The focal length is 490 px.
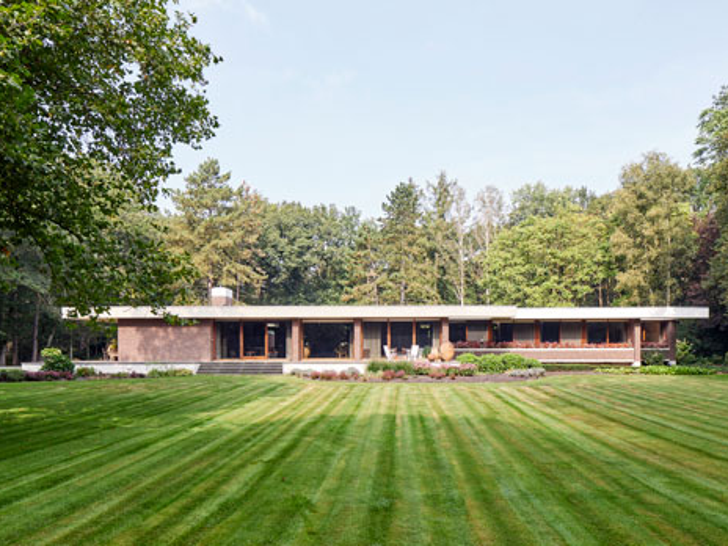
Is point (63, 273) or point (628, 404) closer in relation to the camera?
point (63, 273)

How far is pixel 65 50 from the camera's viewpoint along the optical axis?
9.21m

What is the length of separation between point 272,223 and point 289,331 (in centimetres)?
2293

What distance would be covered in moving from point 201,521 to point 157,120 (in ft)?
28.7

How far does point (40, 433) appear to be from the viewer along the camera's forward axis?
9318mm

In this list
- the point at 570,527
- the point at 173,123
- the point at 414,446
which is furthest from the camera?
the point at 173,123

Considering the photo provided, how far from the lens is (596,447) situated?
26.6 ft

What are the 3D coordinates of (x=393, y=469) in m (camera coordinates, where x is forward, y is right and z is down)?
(6.96, 0.42, 2.77)

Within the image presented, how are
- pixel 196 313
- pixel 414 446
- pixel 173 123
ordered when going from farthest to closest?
pixel 196 313, pixel 173 123, pixel 414 446

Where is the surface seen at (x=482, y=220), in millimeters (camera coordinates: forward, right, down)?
(44497, 10821, -4772)

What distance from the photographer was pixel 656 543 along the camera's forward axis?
441cm

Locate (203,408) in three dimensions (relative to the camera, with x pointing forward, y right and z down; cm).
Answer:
(1253, -397, 338)

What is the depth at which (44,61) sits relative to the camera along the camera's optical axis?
890 cm

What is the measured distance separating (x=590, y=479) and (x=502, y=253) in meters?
35.2

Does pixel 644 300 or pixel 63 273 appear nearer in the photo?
pixel 63 273

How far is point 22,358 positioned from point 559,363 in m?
39.4

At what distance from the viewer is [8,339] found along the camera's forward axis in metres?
37.0

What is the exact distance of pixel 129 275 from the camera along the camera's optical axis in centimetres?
963

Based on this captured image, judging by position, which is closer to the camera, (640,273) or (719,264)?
(719,264)

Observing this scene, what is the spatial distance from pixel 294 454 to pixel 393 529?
333cm

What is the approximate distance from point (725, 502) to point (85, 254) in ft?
35.4

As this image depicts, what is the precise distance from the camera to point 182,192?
141ft

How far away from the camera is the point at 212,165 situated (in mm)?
44696
